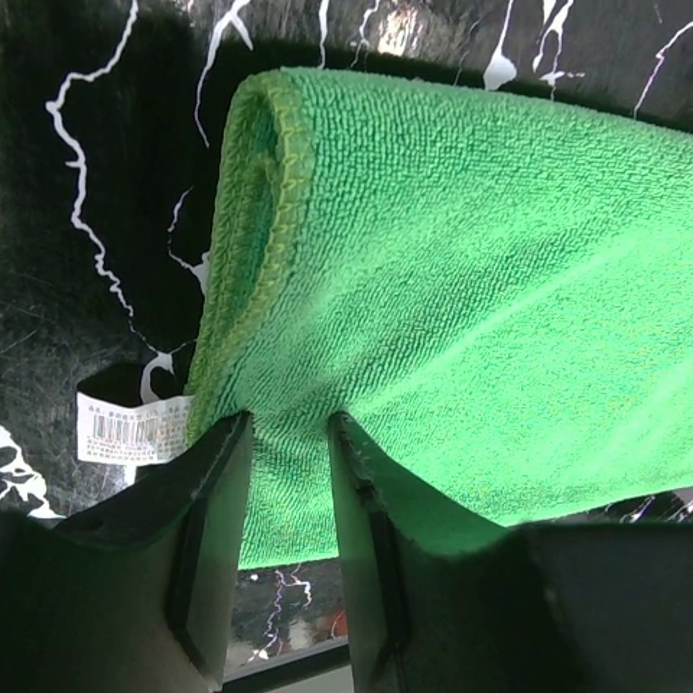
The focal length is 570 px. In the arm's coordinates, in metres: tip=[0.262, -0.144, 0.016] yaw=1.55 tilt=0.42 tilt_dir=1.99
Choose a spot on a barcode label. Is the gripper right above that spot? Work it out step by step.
Barcode label: pixel (147, 433)
Where the gripper would land: (285, 424)
Offset right in the picture ≈ -0.035 m
Offset up in the picture ≈ 0.000 m
Picture right, in the arm's axes = (cos(yaw), sin(yaw)) = (cos(1.55), sin(1.55)) = (0.021, 1.000)
Picture up, in the arm's axes = (-sin(yaw), cos(yaw)) = (-1.000, 0.021)
Move = offset right × picture right + offset up × picture up = -0.035 × (0.021, 1.000) + 0.000 × (-1.000, 0.021) = (-0.001, -0.035) m
Target = tip + move = (0.262, -0.144) + (-0.001, -0.035) = (0.261, -0.179) m
Length of the move = √((-0.001)² + (-0.035)²) = 0.035 m
Lined up (within 0.02 m)? 0.035 ≥ 0.02, so no
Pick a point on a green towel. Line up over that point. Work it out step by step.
Green towel: pixel (507, 277)
Where the gripper would land: (285, 424)
Offset right in the picture ≈ 0.055 m
Offset up in the picture ≈ 0.037 m
Picture right, in the arm's axes = (cos(yaw), sin(yaw)) = (cos(1.55), sin(1.55)) = (0.021, 1.000)
Picture up, in the arm's axes = (-sin(yaw), cos(yaw)) = (-1.000, 0.021)
Move = offset right × picture right + offset up × picture up = 0.055 × (0.021, 1.000) + 0.037 × (-1.000, 0.021) = (-0.036, 0.056) m
Target = tip + move = (0.262, -0.144) + (-0.036, 0.056) = (0.226, -0.088) m
Length of the move = √((-0.036)² + 0.056²) = 0.067 m
Already lined up (within 0.02 m)? 0.067 ≥ 0.02, so no
